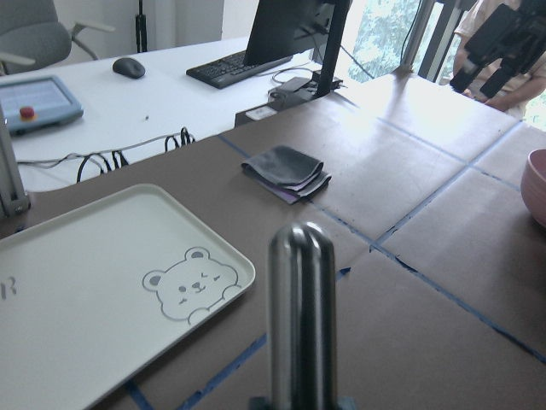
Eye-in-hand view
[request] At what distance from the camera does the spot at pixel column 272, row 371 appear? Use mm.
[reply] 103 mm
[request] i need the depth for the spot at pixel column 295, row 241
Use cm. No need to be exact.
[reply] 11 cm
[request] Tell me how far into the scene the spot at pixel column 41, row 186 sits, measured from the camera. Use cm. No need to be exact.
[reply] 77 cm
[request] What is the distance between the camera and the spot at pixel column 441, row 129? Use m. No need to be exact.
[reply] 1.02 m
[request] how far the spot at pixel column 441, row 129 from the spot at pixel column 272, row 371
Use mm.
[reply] 1037 mm
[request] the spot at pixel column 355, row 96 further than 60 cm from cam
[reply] yes
